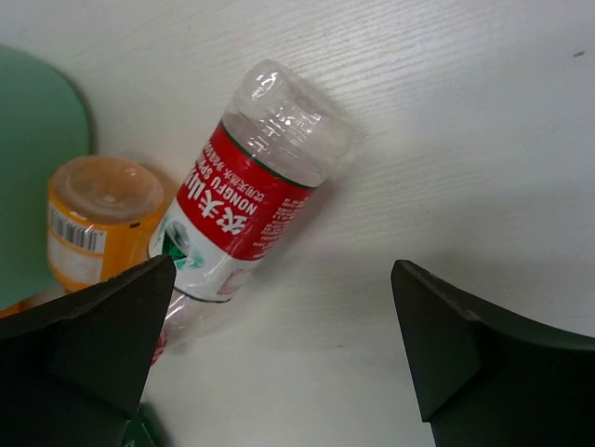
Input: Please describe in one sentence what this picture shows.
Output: A transparent bottle with a red and white label lies on a pale surface beside an orange container and a partly visible teal object, with two dark gripper fingers in the foreground.
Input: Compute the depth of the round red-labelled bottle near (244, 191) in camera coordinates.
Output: 17.8 cm
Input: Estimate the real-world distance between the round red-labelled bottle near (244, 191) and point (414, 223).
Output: 10.2 cm
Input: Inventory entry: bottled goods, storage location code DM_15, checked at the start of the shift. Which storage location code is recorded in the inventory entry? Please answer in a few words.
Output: DM_15
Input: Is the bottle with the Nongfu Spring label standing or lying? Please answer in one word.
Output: Lying
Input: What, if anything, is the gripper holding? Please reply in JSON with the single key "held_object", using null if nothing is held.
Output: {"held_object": null}
